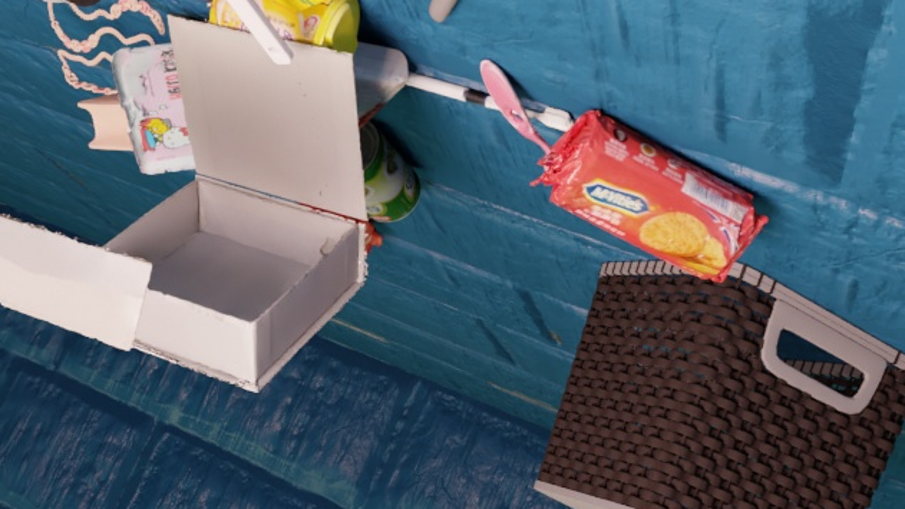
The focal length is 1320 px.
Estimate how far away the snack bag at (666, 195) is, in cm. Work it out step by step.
Opposite edges: (554, 143), (746, 249)
True size ≈ 16.7 cm
Size in pixels = sqrt((746 - 554)^2 + (249 - 143)^2) = 219 px
Depth = focal length * true size / size in pixels = 1320 * 16.7 / 219 = 100.7 cm
